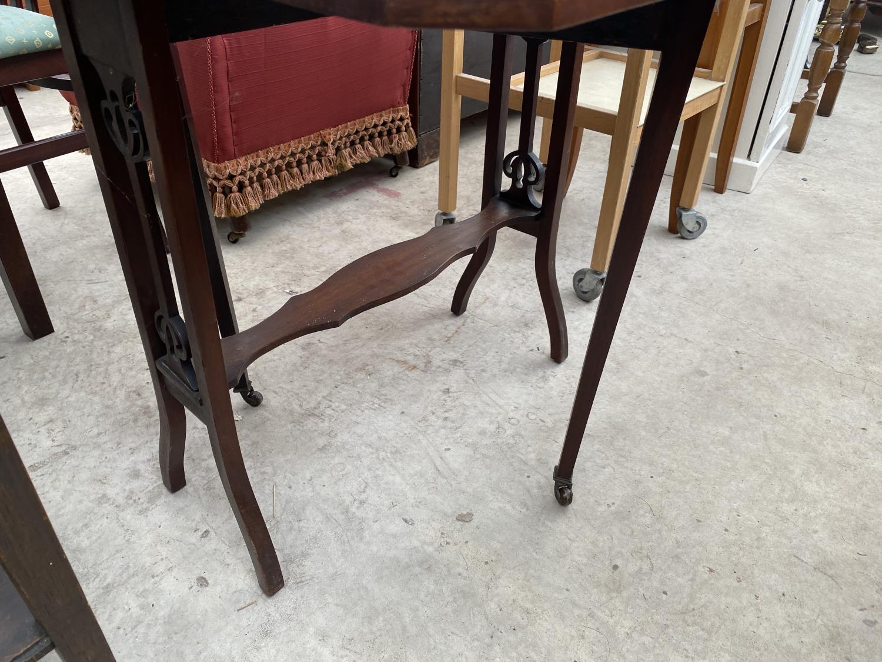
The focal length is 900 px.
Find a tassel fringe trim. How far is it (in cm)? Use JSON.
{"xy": [300, 160], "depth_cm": 188.1}
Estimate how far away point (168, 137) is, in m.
0.920
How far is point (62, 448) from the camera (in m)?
1.321
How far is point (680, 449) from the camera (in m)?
1.350
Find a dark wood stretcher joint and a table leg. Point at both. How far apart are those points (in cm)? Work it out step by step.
Dark wood stretcher joint: at (368, 285), depth ~ 124.8 cm
Table leg: at (557, 195), depth ~ 139.0 cm
Difference in the image plane ~ 31.3 cm
Depth difference = 139.0 - 124.8 = 14.2 cm
Distance = sqrt(difference in the image plane**2 + depth difference**2) = sqrt(31.3**2 + 14.2**2) = 34.4 cm
